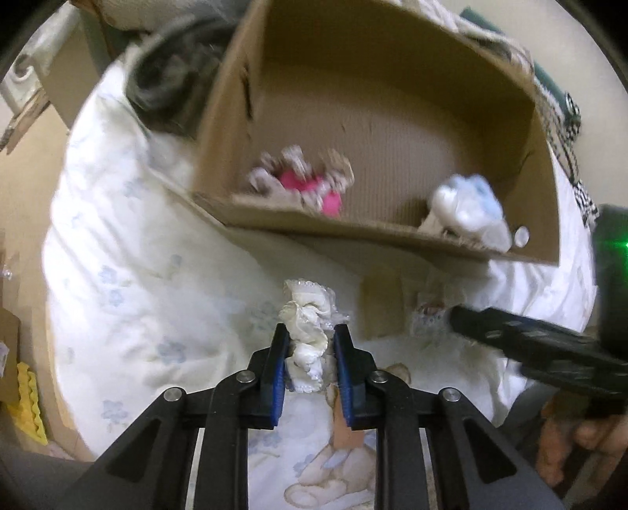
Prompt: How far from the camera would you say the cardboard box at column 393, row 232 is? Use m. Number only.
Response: 0.100

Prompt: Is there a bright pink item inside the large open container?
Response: Yes, a bright pink item is inside it.

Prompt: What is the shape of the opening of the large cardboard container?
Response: The opening is roughly rectangular.

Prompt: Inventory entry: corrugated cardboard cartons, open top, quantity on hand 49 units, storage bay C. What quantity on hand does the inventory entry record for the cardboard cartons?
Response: 49 units

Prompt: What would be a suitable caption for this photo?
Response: Gripper holding a crumpled cream item near an open box

